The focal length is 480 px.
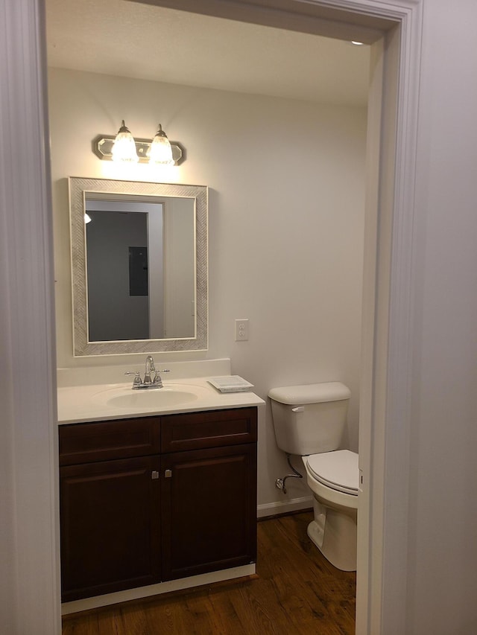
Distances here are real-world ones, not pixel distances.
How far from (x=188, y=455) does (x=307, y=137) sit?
189 centimetres

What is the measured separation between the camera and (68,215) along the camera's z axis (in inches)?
93.4

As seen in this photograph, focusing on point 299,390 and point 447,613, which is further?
point 299,390

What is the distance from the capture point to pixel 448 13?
3.84 ft

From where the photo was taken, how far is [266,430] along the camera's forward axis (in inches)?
112

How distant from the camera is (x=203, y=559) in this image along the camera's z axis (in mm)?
2203

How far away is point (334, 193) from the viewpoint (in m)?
2.89

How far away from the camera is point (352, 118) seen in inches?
113

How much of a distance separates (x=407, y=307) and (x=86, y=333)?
1.71 m

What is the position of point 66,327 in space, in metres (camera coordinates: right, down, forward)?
(-0.86, 0.05, 2.42)

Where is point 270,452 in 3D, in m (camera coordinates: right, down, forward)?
(0.19, 0.80, 2.87)

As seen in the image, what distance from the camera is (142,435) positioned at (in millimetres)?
2064

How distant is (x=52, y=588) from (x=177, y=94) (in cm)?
228

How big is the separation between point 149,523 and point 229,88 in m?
2.19

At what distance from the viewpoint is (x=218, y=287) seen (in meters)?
2.68

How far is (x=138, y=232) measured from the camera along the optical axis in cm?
248

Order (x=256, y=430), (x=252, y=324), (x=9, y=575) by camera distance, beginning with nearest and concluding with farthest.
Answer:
(x=9, y=575), (x=256, y=430), (x=252, y=324)

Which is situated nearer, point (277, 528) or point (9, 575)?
point (9, 575)

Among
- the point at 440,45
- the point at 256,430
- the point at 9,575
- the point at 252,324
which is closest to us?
the point at 9,575

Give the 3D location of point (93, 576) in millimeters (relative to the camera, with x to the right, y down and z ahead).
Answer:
(-613, 1096, 2039)

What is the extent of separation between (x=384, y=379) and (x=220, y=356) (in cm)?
158

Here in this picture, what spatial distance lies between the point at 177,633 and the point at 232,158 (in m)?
2.27

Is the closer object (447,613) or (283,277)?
(447,613)
